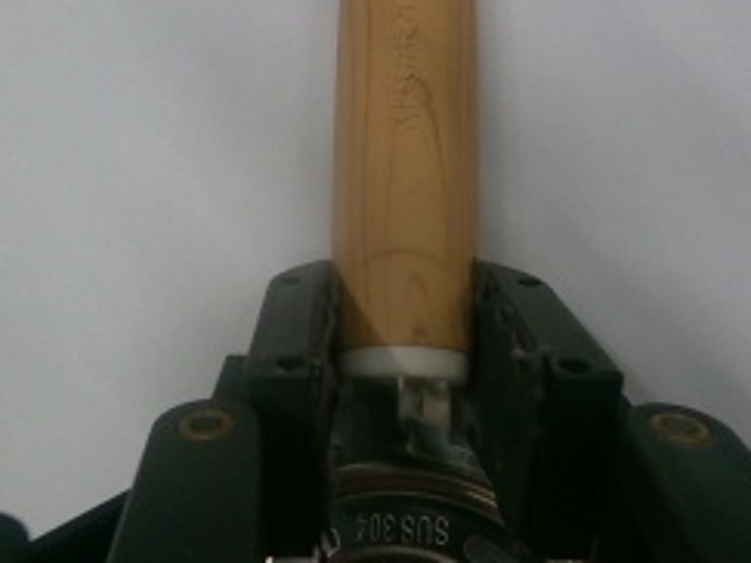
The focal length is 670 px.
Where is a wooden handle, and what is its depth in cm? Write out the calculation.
Position in the image: (406, 66)
Opposite edges: (339, 145), (475, 149)
Size in the image = sqrt((475 - 339)^2 + (149 - 145)^2) = 136 px
Physical size: about 1.9 cm
Distance = focal length * physical size / size in the image = 670 * 1.9 / 136 = 9.4 cm
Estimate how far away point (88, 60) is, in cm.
12.6
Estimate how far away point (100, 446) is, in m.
0.111
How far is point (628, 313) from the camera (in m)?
0.117
